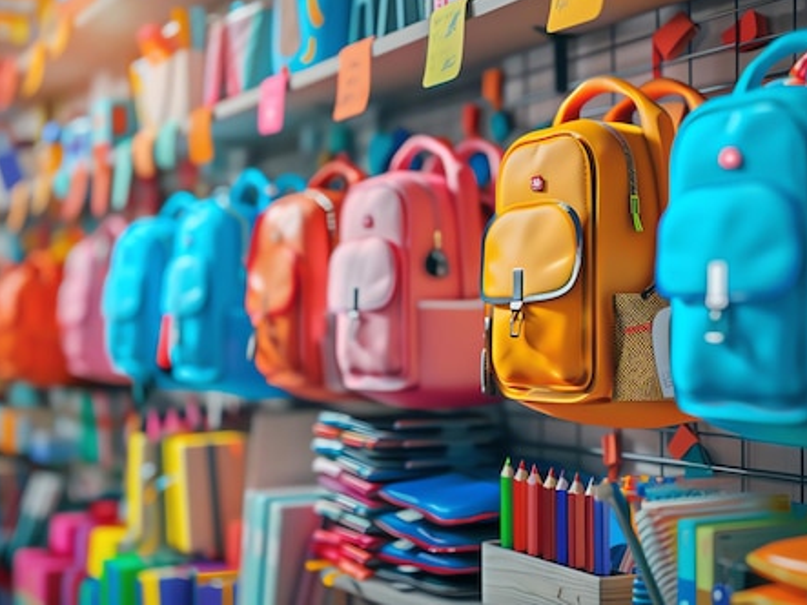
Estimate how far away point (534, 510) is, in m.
1.549
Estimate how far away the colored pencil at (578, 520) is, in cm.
148.1
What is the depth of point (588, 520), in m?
1.468
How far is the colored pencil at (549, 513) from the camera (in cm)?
153.2
